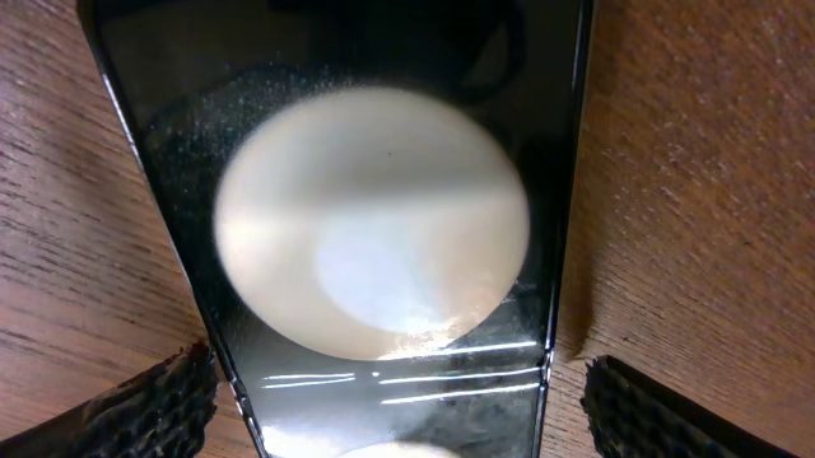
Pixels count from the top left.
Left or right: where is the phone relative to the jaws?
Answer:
left
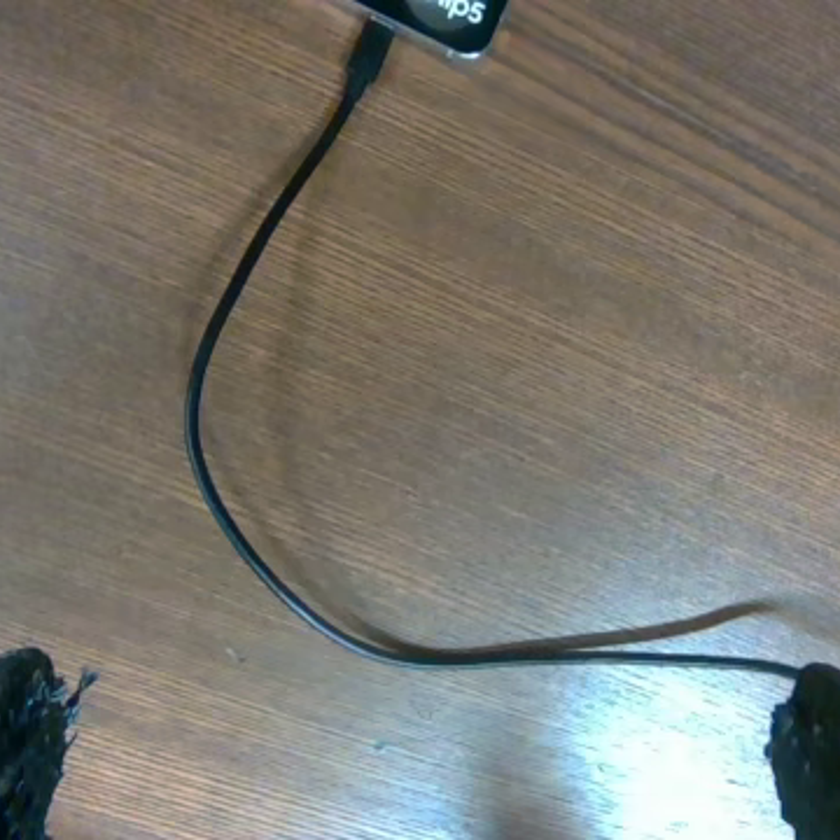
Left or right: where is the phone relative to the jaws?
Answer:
right
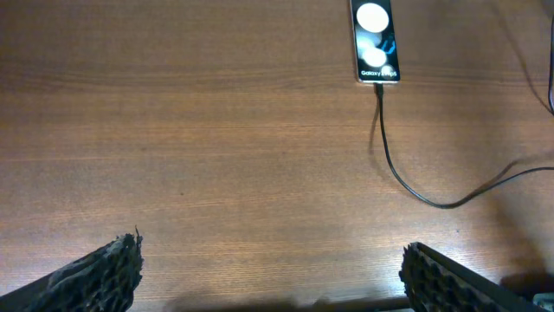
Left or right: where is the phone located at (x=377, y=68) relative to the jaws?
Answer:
right
